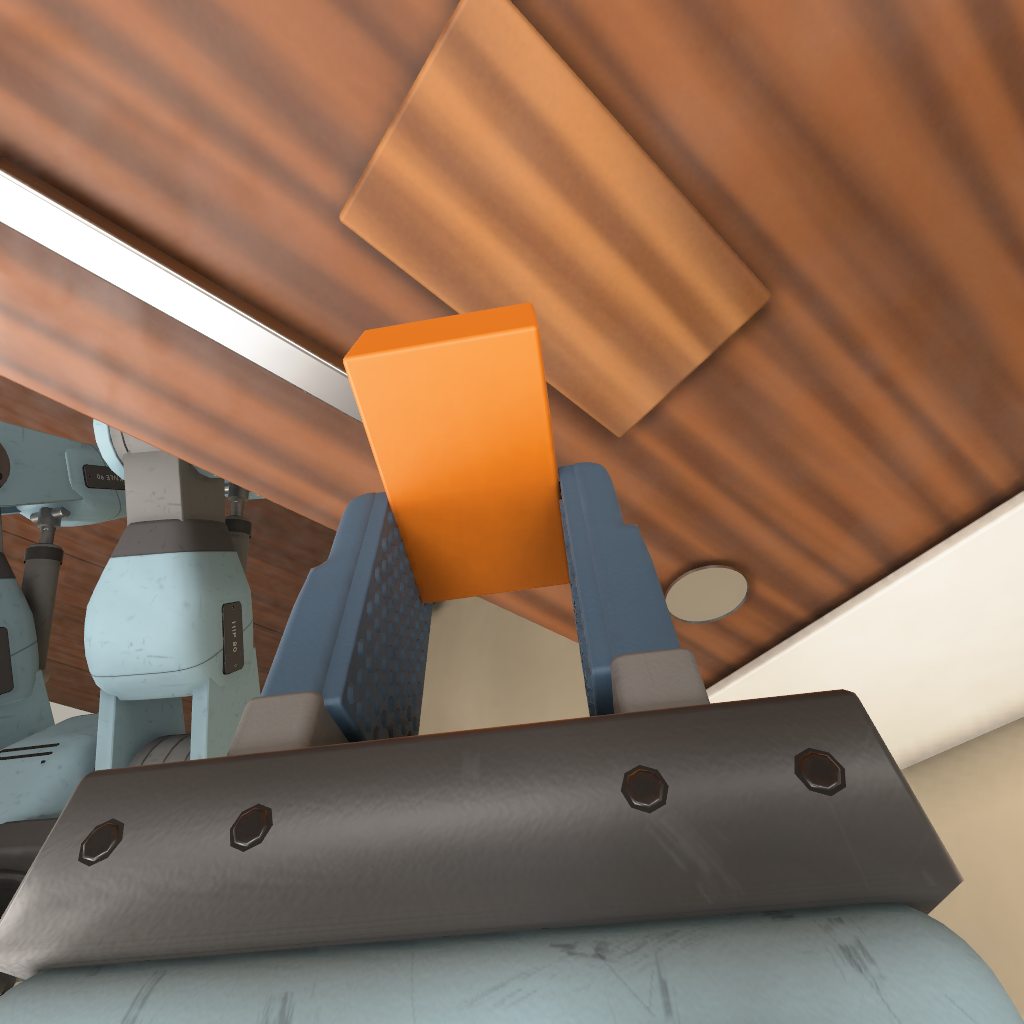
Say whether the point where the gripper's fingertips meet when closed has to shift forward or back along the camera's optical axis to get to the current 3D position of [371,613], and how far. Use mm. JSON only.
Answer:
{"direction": "back", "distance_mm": 35}

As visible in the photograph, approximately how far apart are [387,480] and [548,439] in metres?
0.034

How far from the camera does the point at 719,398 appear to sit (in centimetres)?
24.2

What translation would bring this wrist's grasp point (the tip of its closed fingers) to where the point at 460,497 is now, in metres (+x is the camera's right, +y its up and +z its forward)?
(-0.005, 0.010, -0.016)

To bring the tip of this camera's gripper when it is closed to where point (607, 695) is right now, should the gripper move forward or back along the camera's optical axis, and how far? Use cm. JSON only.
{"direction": "back", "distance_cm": 5.0}

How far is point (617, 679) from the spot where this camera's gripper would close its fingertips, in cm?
6.2

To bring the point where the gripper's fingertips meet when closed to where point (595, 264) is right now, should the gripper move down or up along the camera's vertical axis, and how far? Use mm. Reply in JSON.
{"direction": "up", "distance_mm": 96}

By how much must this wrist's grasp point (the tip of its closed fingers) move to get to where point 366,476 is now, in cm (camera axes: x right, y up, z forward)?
(-6.4, 2.4, 13.1)

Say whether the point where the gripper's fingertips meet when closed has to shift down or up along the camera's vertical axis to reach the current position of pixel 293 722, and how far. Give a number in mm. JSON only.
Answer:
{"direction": "down", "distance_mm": 22}

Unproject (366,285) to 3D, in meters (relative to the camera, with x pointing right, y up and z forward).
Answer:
(-0.055, 0.086, 0.208)

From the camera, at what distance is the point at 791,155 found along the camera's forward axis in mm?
185

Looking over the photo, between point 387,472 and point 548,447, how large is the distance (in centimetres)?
3.3

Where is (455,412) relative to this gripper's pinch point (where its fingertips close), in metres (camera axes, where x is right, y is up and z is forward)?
(-0.005, 0.026, -0.026)

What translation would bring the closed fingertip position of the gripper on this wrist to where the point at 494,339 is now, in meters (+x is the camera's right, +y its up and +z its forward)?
(0.002, 0.037, -0.033)

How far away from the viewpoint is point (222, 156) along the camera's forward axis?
0.181m

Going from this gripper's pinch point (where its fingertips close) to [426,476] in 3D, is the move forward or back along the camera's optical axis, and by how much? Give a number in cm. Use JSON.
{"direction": "back", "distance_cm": 1.9}

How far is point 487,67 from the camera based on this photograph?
0.162 m

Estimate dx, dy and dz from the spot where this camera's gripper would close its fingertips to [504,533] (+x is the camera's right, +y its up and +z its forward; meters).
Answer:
(0.004, 0.002, -0.011)

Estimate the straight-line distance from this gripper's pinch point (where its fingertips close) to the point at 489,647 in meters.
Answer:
1.010

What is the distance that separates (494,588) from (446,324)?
5.9cm
